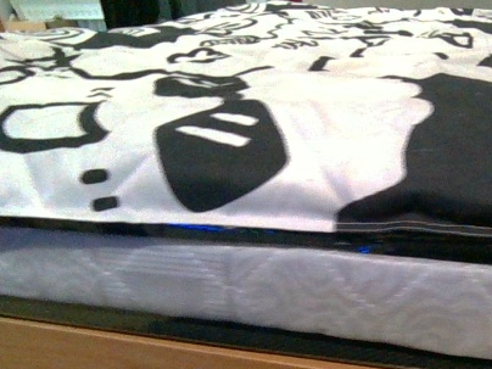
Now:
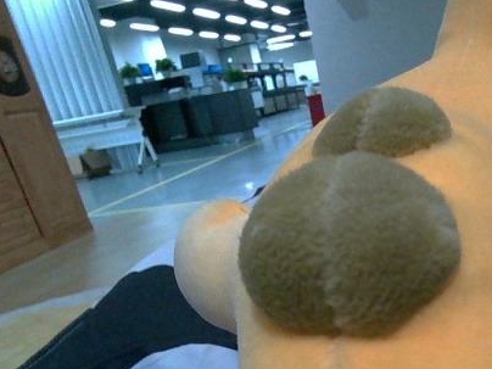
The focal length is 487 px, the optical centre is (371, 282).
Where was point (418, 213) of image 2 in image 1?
moved
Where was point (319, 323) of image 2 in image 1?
moved
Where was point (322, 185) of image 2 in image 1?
moved
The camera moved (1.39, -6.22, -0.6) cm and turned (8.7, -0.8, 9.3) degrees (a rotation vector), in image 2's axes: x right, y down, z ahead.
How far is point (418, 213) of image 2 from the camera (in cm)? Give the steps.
Same point in image 1: it moved, so can't triangulate
Depth by eye: about 7.0 cm
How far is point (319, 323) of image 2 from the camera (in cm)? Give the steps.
Same point in image 1: it moved, so can't triangulate
Depth by eye: about 6.8 cm
